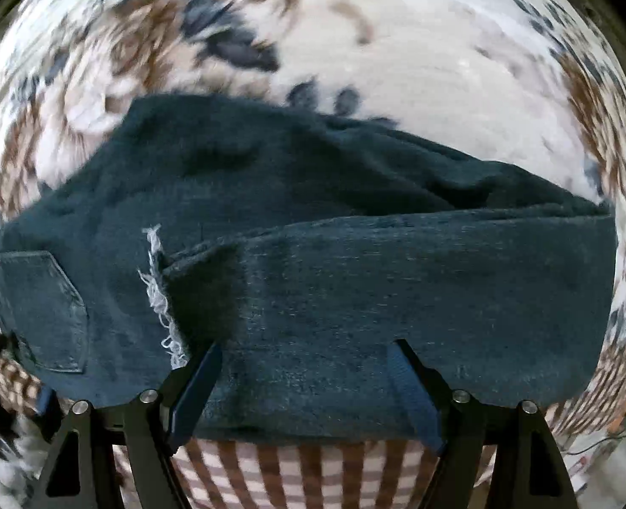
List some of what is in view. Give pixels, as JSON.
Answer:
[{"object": "frayed hem", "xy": [159, 299]}, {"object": "back pocket", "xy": [46, 307]}]

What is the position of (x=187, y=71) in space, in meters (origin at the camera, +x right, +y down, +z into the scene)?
(-0.184, -0.283, 0.291)

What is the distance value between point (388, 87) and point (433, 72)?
8.4 centimetres

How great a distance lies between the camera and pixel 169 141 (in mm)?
281

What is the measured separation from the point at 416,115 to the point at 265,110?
19.6cm

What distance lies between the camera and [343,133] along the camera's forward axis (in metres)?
0.286

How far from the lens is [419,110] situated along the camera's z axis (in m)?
0.298

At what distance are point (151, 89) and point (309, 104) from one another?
0.256m

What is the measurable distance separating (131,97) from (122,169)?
0.143 meters

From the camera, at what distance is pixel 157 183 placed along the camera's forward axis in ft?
0.946

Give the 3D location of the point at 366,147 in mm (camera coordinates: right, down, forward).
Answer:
(63, -125, 283)

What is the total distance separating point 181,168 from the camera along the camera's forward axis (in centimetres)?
28.8

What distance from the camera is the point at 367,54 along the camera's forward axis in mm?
287

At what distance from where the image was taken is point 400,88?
0.965 ft

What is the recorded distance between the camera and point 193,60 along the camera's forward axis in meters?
0.288
